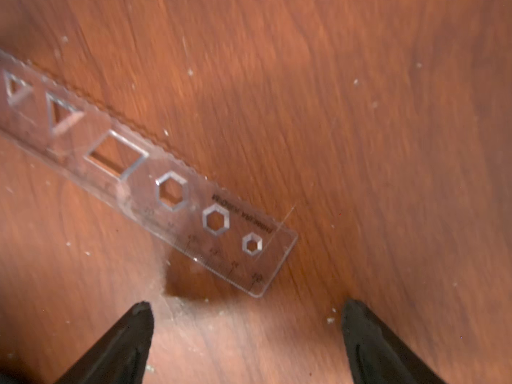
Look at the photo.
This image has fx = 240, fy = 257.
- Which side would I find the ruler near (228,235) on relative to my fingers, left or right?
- left
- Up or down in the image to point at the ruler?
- up
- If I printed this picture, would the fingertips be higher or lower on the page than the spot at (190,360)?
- higher
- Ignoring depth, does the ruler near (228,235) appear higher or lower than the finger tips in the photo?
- higher
